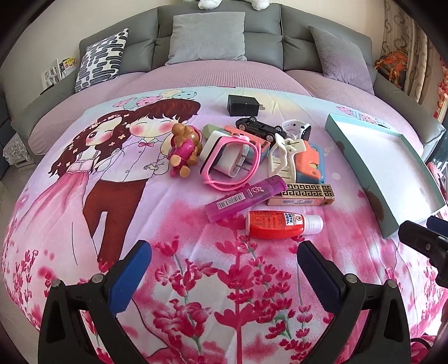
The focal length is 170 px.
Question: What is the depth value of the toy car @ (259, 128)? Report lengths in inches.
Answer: 9

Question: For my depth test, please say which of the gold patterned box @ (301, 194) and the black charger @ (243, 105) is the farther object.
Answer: black charger

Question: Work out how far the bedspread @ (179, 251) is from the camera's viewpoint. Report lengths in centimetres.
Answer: 14

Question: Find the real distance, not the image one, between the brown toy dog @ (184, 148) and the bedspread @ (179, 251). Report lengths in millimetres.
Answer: 109

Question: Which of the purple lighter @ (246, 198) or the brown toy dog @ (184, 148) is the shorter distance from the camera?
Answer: purple lighter

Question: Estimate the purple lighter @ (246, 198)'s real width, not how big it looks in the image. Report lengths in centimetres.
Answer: 2

